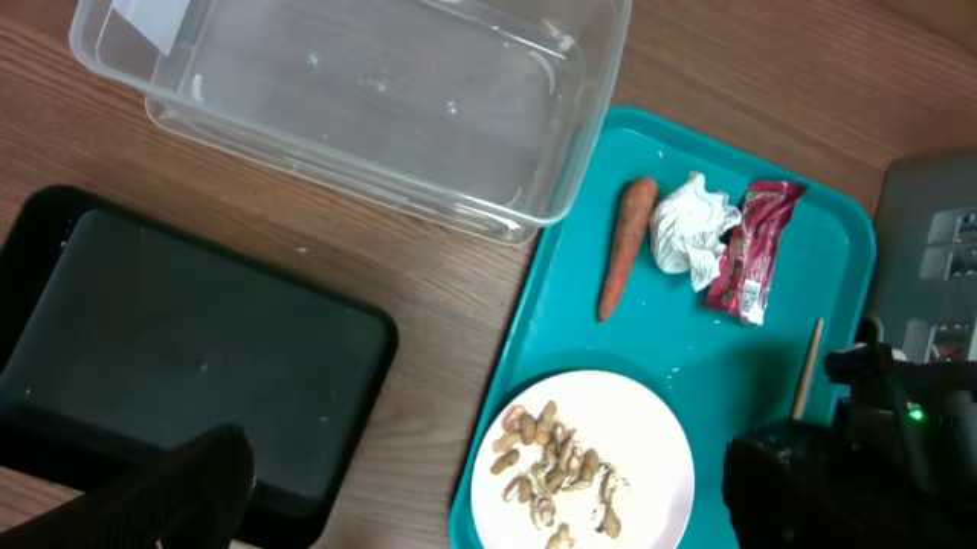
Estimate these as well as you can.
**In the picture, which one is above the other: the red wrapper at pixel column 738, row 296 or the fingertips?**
the red wrapper at pixel column 738, row 296

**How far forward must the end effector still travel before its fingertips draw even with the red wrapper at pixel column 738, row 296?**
approx. 30.0 cm

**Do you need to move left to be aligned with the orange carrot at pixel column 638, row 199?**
no

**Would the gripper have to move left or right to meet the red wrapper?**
right

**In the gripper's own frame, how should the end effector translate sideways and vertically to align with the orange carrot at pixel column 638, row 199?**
12.3 cm right, 5.1 cm down

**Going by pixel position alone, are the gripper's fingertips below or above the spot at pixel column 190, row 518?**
above

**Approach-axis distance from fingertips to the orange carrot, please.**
approx. 32.5 cm

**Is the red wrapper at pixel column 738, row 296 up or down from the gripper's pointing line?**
down

